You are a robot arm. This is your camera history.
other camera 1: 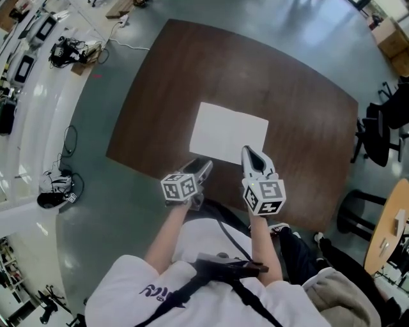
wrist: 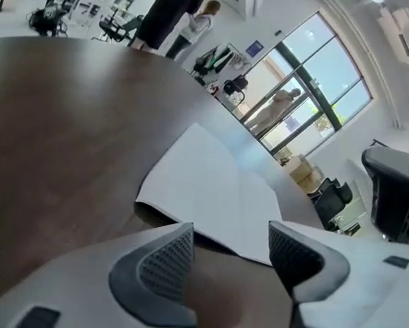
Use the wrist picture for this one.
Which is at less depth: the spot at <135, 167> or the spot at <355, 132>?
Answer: The spot at <135, 167> is the nearer one.
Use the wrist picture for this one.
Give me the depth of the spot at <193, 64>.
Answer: Its depth is about 3.49 m.
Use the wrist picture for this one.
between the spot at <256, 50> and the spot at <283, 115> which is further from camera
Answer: The spot at <283, 115> is farther.
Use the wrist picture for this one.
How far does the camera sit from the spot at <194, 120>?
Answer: Looks like 0.40 m.
